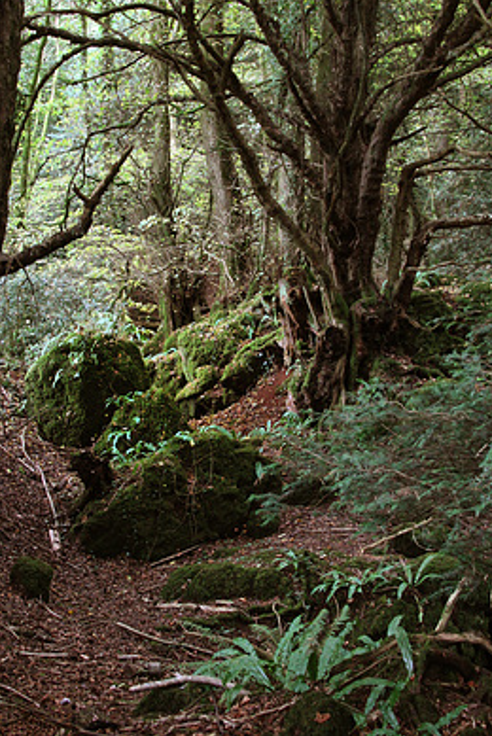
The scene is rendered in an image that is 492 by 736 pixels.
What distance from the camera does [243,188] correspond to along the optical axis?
11.8 m

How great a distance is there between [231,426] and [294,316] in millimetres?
1421

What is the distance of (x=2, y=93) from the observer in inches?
220

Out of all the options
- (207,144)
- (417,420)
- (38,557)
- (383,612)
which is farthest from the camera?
(207,144)

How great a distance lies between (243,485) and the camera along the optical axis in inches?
275

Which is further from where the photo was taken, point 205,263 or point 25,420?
point 205,263

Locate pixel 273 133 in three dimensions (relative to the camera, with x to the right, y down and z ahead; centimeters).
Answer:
(27, -233, 776)

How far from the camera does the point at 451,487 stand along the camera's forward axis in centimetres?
298

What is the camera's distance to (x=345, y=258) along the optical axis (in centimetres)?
835

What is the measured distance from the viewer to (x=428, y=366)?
819 centimetres

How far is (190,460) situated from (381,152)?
3664mm

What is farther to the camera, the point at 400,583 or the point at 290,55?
the point at 290,55

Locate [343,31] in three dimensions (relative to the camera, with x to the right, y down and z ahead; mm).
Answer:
(984, -3409, 7886)

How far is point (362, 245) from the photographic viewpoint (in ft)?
27.4

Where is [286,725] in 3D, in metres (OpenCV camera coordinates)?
(0.16, 1.47, 3.37)

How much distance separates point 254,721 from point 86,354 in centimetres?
586

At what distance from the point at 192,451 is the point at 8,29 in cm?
378

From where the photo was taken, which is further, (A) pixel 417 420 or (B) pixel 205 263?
(B) pixel 205 263

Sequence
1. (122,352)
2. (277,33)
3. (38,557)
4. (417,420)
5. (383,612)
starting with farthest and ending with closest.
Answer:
(122,352)
(277,33)
(38,557)
(383,612)
(417,420)

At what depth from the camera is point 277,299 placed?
10069 millimetres

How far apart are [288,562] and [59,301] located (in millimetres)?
8898

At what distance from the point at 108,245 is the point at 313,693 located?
10515 mm

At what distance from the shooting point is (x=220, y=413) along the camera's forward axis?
946 cm
